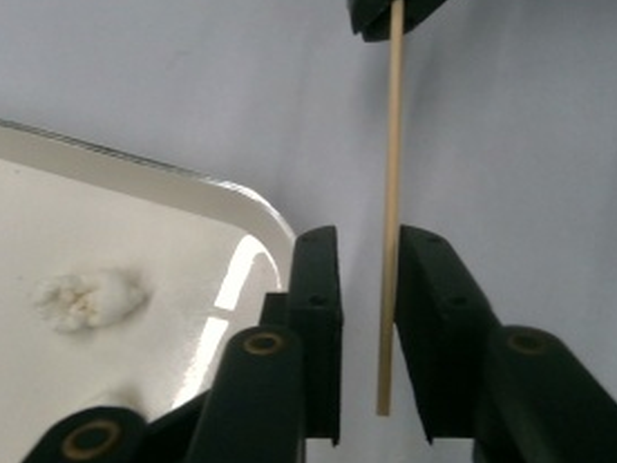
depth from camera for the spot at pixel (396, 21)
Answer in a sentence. The spot at pixel (396, 21) appears at a camera distance of 110mm.
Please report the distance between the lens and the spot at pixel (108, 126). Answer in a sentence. The spot at pixel (108, 126) has a depth from the camera of 157mm.
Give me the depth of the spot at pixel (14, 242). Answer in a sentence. From where the picture was taken, the spot at pixel (14, 242) is about 149mm away.
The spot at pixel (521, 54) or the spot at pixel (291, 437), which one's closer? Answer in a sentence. From the camera's viewpoint, the closer of the spot at pixel (291, 437) and the spot at pixel (521, 54) is the spot at pixel (291, 437).
